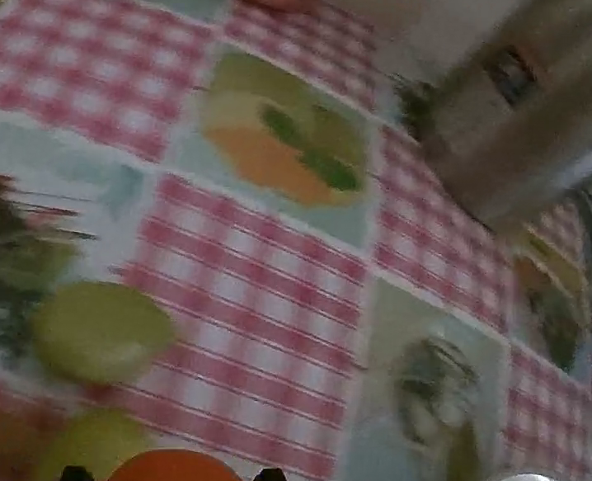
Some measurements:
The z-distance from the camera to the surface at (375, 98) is 37.0 centimetres.
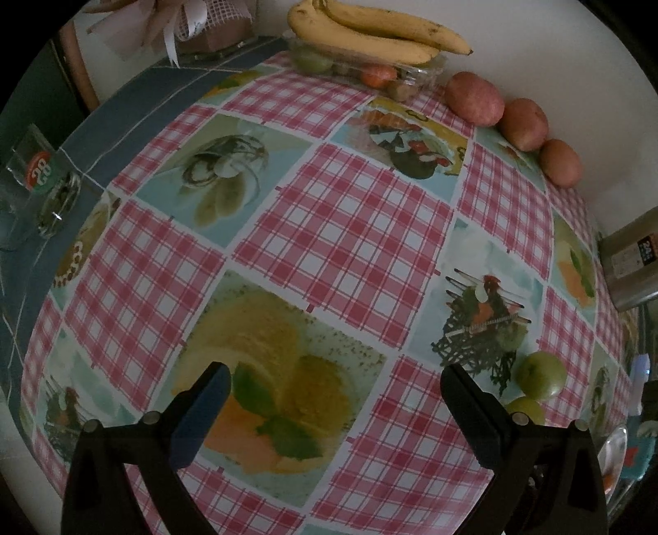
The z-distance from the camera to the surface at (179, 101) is 19.7 centimetres.
